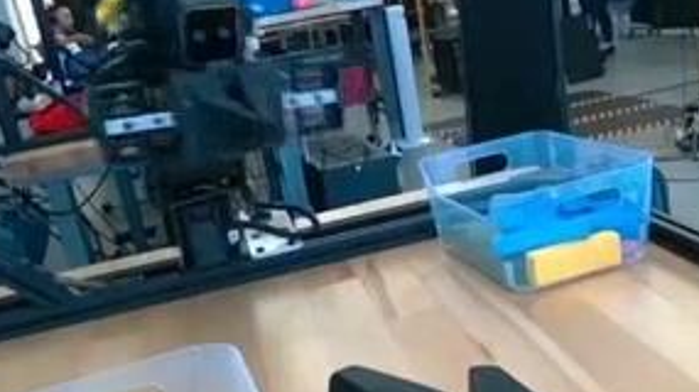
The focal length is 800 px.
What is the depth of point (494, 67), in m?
2.871
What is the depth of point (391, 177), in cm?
257.8
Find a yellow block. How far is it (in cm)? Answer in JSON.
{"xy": [567, 260], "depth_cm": 62.4}
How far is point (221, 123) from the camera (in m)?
0.555
